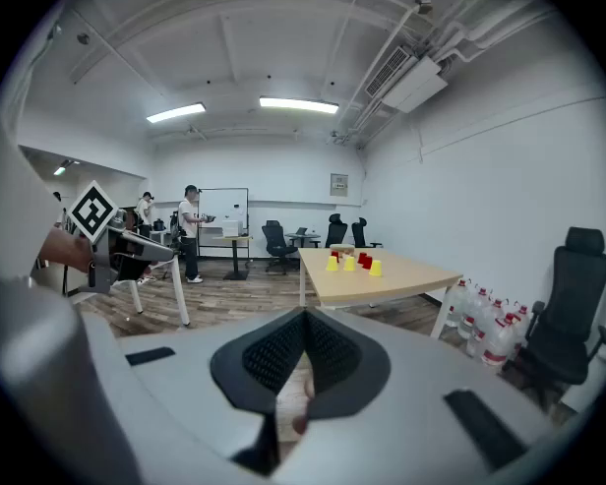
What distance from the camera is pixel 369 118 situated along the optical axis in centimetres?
217.7

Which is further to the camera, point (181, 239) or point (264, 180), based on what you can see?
point (264, 180)

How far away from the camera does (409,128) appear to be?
173.6 cm

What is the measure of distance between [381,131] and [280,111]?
215.4 centimetres

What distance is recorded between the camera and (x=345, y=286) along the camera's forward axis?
0.636m

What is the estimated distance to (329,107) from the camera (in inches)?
68.10

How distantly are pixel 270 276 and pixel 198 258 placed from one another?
84.85 inches

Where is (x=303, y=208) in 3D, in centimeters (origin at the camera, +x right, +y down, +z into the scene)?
(1.1, -82.2, 346.3)

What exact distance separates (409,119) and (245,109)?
9.914 ft

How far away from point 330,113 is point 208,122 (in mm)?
2673

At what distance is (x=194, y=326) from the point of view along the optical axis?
1172mm

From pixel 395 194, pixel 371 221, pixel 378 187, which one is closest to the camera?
pixel 395 194

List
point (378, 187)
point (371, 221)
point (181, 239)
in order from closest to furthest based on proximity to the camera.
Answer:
point (181, 239), point (378, 187), point (371, 221)

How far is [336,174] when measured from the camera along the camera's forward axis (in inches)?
132.06

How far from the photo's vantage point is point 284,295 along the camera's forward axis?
6.523 ft

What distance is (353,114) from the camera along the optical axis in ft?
7.409

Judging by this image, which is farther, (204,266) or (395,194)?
(204,266)

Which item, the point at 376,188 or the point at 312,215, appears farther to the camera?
the point at 312,215

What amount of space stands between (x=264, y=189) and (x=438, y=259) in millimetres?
3497

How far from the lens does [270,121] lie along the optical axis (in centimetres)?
261.5

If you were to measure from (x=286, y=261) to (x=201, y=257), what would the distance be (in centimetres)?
217.8

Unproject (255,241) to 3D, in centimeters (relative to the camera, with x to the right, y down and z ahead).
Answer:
(-114.4, -1.9, 345.9)

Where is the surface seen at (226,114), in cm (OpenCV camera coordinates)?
(-160.6, -263.8, 227.2)
